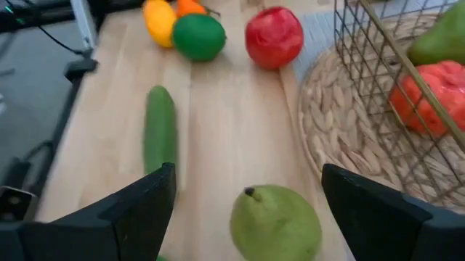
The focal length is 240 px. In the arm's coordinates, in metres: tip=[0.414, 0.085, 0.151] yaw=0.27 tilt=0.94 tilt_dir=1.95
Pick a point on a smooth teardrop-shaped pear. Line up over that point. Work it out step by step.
Smooth teardrop-shaped pear: pixel (276, 224)
Going straight down, the gripper lands at: (260, 211)
Gap right in the image ≈ 0.011 m
Gap up in the image ≈ -0.006 m
Image right, in the arm's axes = (cos(yaw), sin(yaw)) = (cos(0.27), sin(0.27)) = (0.964, 0.267)
Image up, in the arm's axes = (-sin(yaw), cos(yaw)) = (-0.267, 0.964)
Move = gap right × image right + gap up × image up = 0.011 × (0.964, 0.267) + (-0.006) × (-0.267, 0.964) = (0.012, -0.003) m
Target = tip + move = (0.414, 0.085) + (0.012, -0.003) = (0.426, 0.082) m
Distance to move = √(0.012² + (-0.003)²) = 0.012 m
Lined up to begin with (within 0.02 m)? 0.012 < 0.02, so yes
